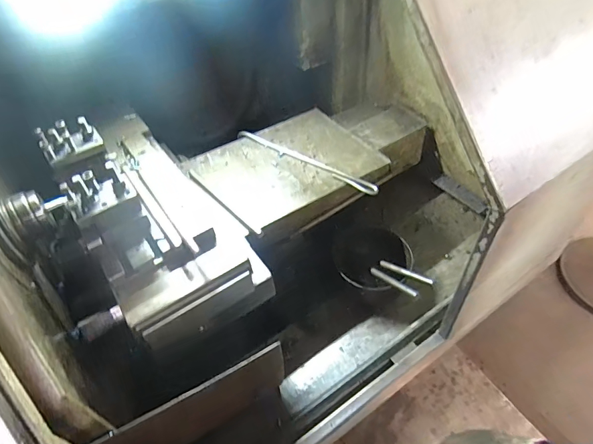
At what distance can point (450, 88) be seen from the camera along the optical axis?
0.472 m

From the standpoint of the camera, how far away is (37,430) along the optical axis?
0.361 metres

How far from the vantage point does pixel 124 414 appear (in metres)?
0.745

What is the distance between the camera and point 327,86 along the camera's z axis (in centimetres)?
128.0

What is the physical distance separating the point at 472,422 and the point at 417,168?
0.895m

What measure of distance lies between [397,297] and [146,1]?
1.010m

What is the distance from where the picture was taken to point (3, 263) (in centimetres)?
55.8

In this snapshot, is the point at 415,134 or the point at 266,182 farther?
the point at 415,134

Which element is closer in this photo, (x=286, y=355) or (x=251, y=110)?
(x=286, y=355)

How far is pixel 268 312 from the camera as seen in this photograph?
891 millimetres

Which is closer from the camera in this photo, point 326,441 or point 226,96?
point 326,441

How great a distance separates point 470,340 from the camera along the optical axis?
1.534 meters

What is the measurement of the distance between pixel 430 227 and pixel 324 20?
2.080ft

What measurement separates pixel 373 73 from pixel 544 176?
2.555 ft

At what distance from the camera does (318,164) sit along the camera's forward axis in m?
0.939

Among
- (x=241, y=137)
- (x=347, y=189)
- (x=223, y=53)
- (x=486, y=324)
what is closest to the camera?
(x=347, y=189)

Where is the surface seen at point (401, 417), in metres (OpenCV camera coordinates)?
(0.359, 0.666, 1.372)

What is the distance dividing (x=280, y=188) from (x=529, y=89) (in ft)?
1.645

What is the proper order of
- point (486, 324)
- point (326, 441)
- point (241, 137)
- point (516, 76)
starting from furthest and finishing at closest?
1. point (486, 324)
2. point (241, 137)
3. point (326, 441)
4. point (516, 76)

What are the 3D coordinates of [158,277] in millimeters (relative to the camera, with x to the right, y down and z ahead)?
(-218, 88, 638)

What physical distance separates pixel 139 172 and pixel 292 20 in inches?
27.27

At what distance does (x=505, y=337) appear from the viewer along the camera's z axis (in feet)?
5.206

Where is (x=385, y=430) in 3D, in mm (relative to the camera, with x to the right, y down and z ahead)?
(301, 703, 1361)
